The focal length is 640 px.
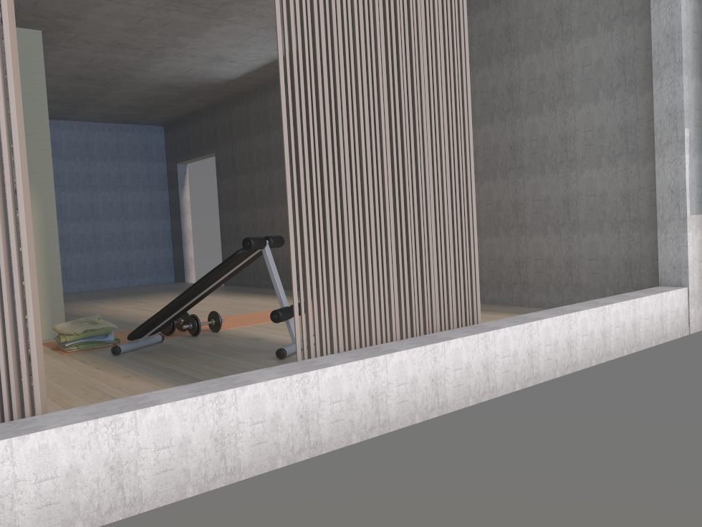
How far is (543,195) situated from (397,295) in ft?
9.43

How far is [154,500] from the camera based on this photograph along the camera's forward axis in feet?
6.31

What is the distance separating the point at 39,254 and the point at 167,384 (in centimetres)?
251

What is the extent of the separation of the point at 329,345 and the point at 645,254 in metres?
3.09

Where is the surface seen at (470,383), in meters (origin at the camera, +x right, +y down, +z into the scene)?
(0.53, 0.53, 2.82)

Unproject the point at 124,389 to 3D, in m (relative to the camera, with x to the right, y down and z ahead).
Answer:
(-1.17, 0.65, 3.28)

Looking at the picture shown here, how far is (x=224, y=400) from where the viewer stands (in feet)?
6.78

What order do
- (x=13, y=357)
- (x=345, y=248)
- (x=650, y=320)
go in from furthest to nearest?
1. (x=650, y=320)
2. (x=345, y=248)
3. (x=13, y=357)

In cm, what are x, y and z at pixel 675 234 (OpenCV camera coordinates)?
(212, -19, 418)

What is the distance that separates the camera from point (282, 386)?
221cm

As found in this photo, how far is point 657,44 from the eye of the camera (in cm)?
417

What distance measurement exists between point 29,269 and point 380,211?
1424mm

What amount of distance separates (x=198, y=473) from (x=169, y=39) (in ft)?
17.8

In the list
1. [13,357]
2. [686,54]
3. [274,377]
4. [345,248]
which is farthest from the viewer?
[686,54]

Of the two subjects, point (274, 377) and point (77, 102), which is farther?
point (77, 102)

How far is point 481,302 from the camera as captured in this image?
590 centimetres

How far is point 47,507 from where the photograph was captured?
1735 mm

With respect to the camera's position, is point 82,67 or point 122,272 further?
point 122,272

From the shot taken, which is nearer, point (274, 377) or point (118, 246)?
point (274, 377)

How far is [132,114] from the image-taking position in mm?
10023

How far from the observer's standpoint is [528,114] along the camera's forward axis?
5.35 m

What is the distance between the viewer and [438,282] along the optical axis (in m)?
3.01

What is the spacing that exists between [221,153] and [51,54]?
3241 mm
